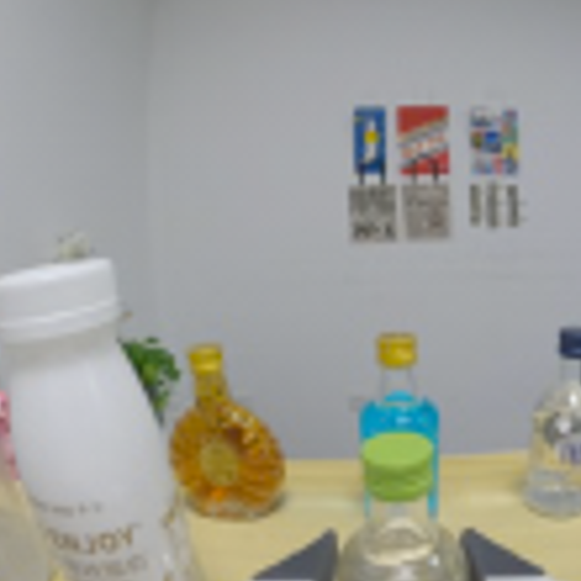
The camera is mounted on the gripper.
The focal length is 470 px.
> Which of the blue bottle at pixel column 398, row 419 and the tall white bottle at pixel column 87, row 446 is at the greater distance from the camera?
blue bottle
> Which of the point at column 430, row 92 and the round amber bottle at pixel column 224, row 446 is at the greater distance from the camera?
point at column 430, row 92
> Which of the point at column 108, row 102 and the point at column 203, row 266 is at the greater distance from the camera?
point at column 203, row 266
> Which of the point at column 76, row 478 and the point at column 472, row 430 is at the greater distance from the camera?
point at column 472, row 430
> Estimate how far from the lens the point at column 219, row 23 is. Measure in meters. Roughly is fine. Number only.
1.8
